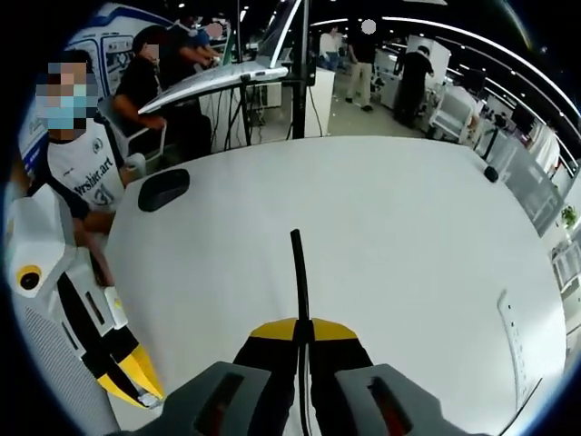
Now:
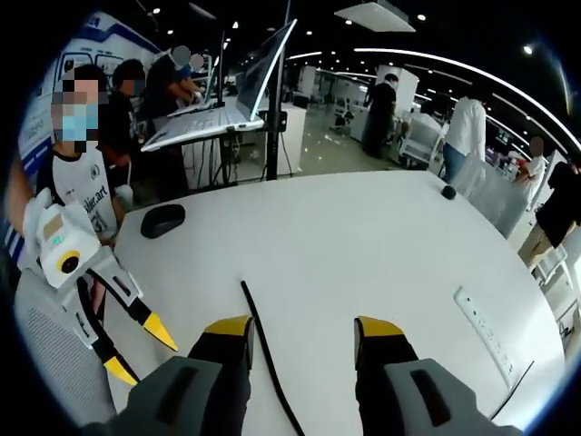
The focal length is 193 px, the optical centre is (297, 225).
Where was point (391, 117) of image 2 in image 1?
[424, 87]
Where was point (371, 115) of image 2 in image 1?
[402, 84]
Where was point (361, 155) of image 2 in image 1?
[392, 123]
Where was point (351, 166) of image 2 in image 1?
[382, 132]
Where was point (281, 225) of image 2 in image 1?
[309, 193]
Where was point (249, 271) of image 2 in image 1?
[263, 253]
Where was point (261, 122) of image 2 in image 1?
[284, 70]
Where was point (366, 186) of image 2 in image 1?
[407, 154]
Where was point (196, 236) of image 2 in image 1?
[201, 206]
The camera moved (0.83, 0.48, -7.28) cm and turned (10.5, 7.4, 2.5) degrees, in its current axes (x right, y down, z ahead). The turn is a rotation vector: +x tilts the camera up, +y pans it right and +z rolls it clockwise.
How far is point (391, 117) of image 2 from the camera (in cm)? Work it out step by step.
Match in image 1: (424, 87)
Lens distortion: too large to triangulate
Depth ~ 269.1 cm
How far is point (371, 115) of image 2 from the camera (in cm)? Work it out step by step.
Match in image 1: (402, 84)
Lens distortion: too large to triangulate
Depth ~ 284.9 cm
